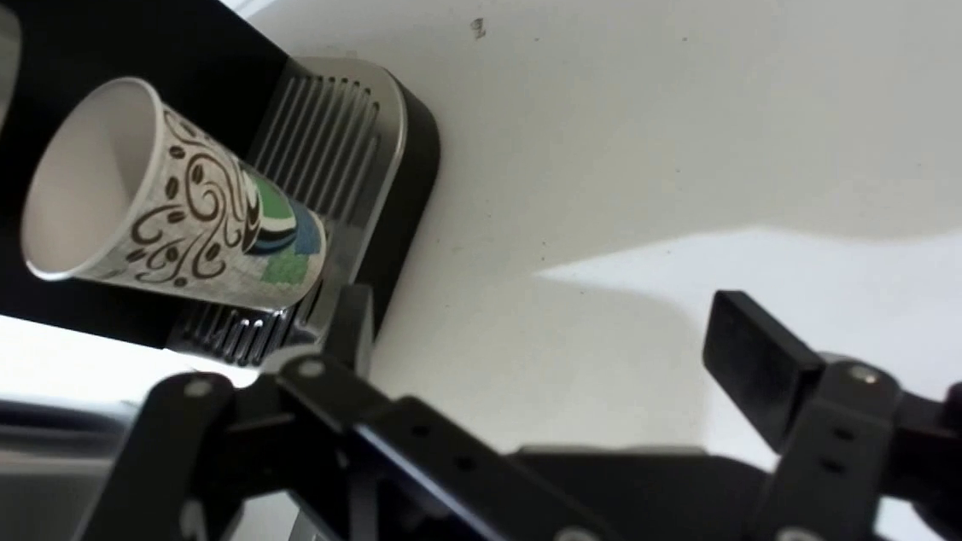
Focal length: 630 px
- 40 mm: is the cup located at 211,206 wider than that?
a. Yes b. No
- a
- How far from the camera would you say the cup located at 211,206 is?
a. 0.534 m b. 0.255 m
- b
